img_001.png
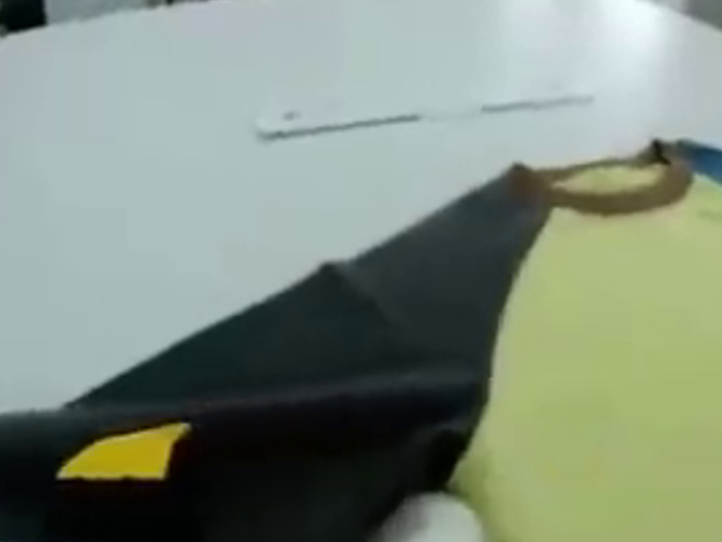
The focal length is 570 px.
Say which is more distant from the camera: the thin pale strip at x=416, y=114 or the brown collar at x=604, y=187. The thin pale strip.
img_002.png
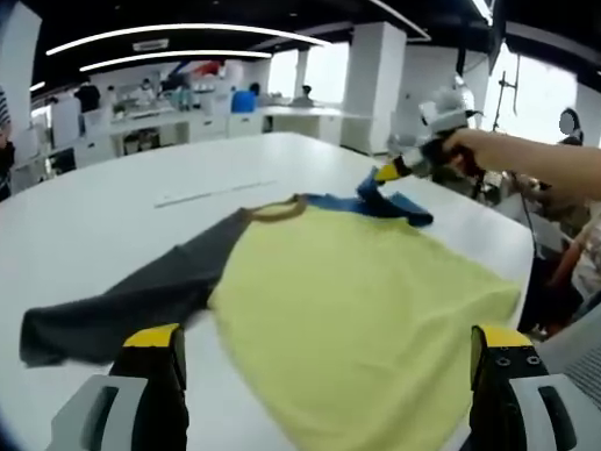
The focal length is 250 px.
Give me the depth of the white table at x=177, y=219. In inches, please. 15.9 in.
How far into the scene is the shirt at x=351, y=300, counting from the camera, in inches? 10.6 in.
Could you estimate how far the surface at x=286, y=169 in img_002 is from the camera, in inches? 26.4 in.
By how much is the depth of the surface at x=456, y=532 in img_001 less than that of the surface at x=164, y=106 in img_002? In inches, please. 175.1 in.
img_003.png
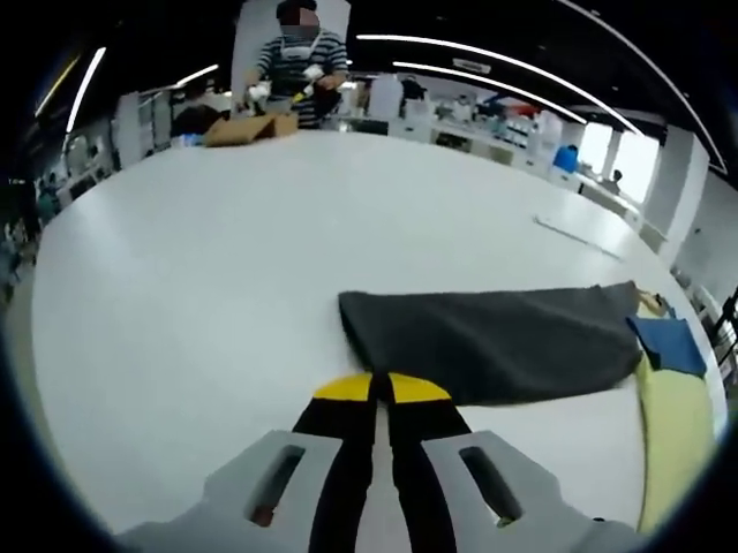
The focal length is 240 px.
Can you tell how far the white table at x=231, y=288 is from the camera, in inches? 7.3 in.
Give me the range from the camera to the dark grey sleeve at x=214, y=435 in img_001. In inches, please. 7.4 in.
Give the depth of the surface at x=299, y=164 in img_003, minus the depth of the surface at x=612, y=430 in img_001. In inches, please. 11.6 in.
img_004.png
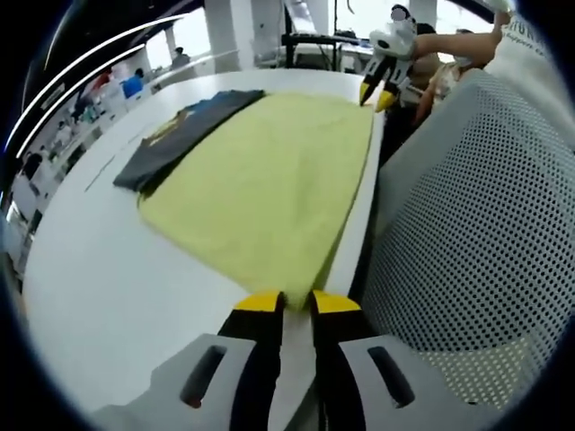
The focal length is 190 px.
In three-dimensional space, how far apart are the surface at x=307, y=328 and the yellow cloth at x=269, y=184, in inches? 5.6 in.
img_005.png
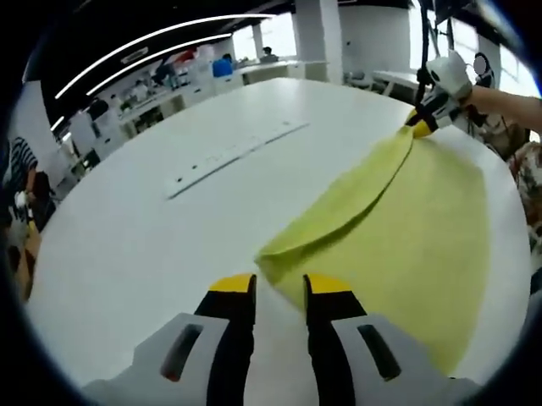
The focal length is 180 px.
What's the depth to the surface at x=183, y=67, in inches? 152.4 in.
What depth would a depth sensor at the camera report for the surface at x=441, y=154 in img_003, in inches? 28.5 in.
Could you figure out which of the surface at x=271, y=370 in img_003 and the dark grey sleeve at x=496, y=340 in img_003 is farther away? The dark grey sleeve at x=496, y=340 in img_003.
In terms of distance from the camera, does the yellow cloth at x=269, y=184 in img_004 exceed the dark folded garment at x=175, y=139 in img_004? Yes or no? No.
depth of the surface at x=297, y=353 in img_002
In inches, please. 8.3 in.
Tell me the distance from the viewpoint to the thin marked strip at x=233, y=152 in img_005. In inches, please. 11.2 in.
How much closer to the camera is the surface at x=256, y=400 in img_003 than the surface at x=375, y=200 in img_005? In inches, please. 2.3 in.
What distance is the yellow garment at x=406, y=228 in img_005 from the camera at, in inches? 5.8 in.
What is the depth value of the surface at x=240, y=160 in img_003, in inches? 20.2 in.
